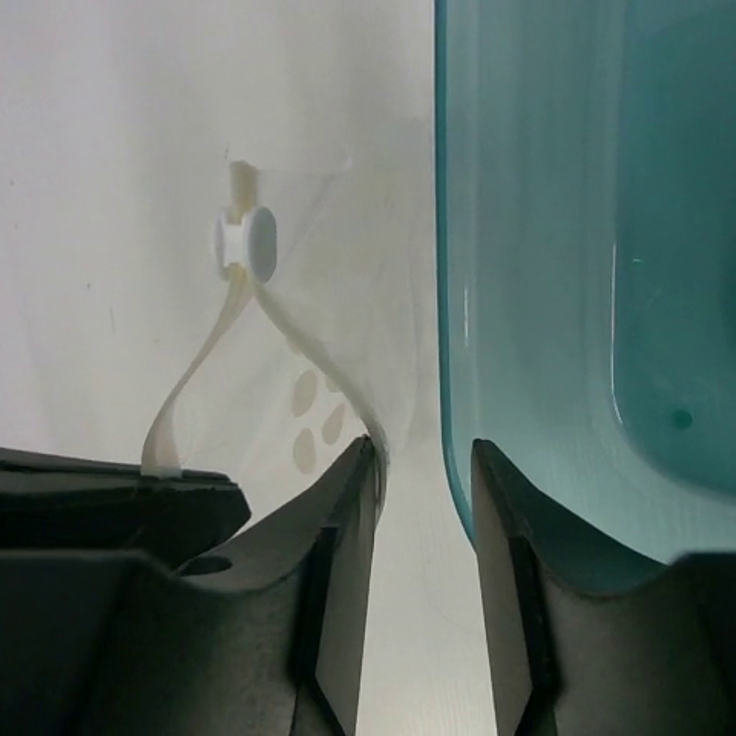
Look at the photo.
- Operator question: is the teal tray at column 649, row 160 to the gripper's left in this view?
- no
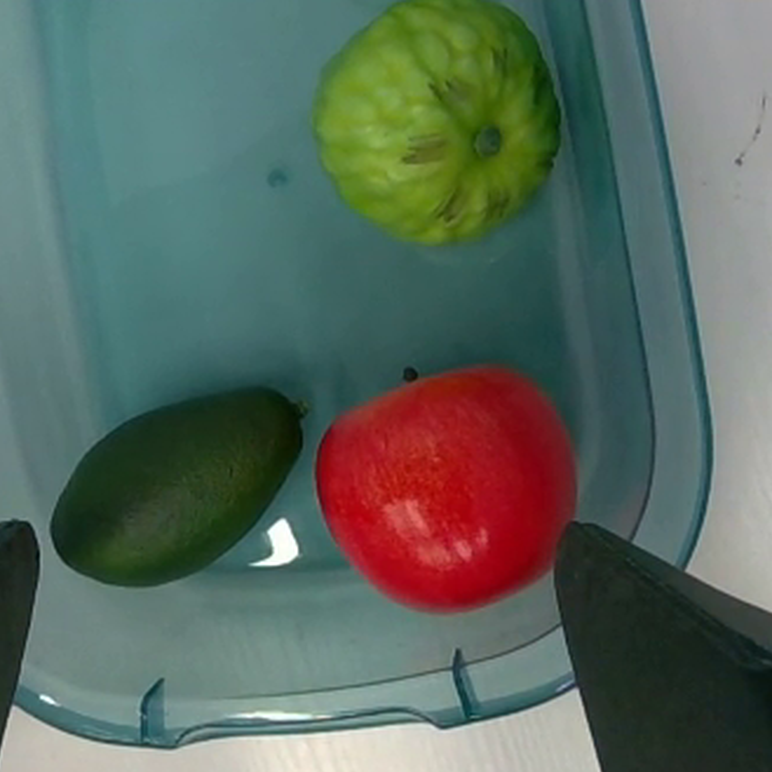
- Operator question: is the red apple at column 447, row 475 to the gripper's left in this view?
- no
